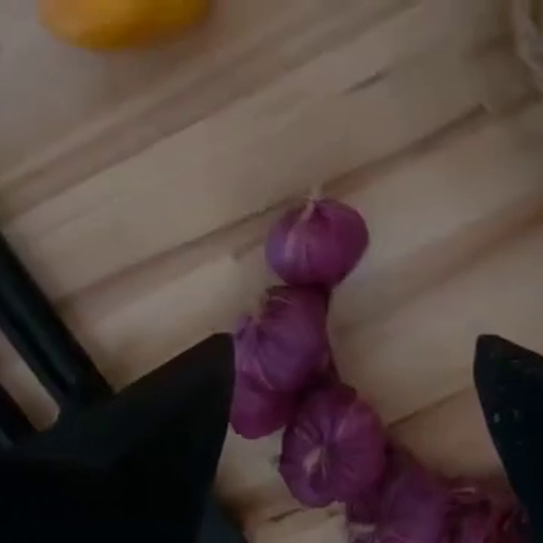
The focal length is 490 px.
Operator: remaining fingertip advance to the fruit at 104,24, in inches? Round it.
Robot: 5 in
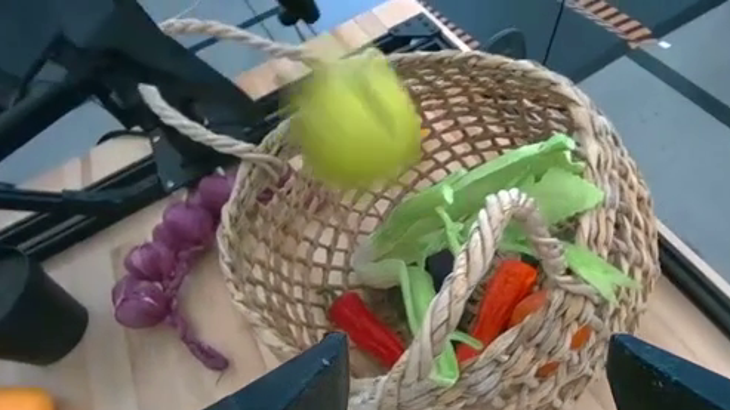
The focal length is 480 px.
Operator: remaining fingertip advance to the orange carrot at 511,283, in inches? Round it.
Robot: 10 in
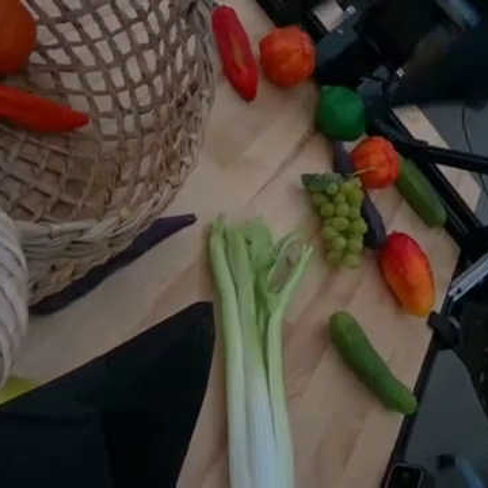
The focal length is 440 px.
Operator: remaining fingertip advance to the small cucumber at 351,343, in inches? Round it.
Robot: 13 in
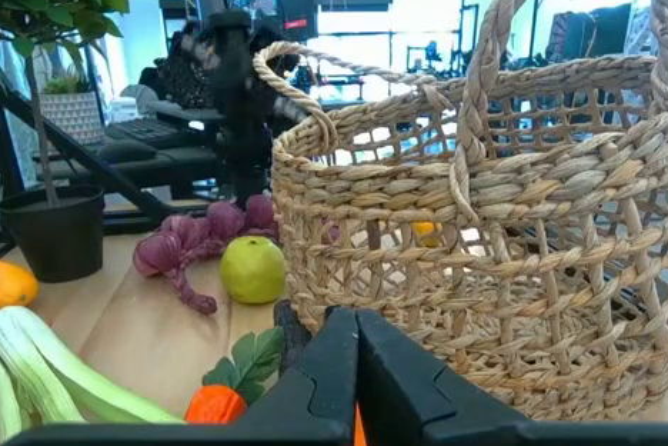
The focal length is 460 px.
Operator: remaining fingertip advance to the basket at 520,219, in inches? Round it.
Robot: 4 in
